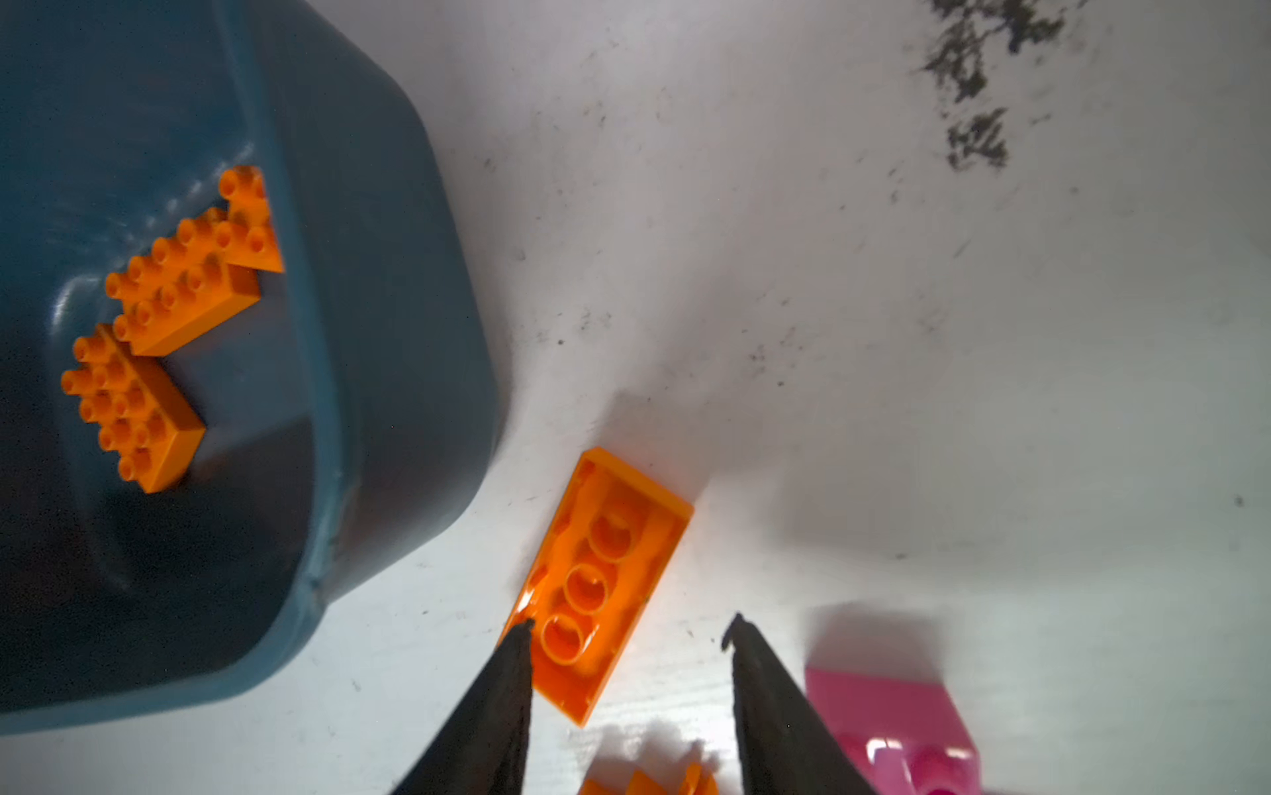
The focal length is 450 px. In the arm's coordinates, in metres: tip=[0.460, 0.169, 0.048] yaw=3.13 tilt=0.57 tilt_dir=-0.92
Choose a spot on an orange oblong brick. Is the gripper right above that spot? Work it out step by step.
Orange oblong brick: pixel (619, 523)
Spot straight below the gripper: (671, 579)
Gap right in the picture ~ -0.009 m
Gap up in the picture ~ 0.018 m
Picture right, in the arm's axes = (cos(yaw), sin(yaw)) = (cos(3.13), sin(3.13)) = (-1.000, 0.012)
Picture up, in the arm's axes = (-sin(yaw), cos(yaw)) = (-0.012, -1.000)
Move = gap right * picture right + gap up * picture up = -0.009 * (-1.000, 0.012) + 0.018 * (-0.012, -1.000) = (0.009, -0.018) m
New position = tip + move = (0.460, 0.169) + (0.009, -0.018) = (0.469, 0.151) m
Length of the move = sqrt(0.009**2 + (-0.018)**2) = 0.02012 m
Lined up (within 0.02 m)? 0.02012 >= 0.02, so no
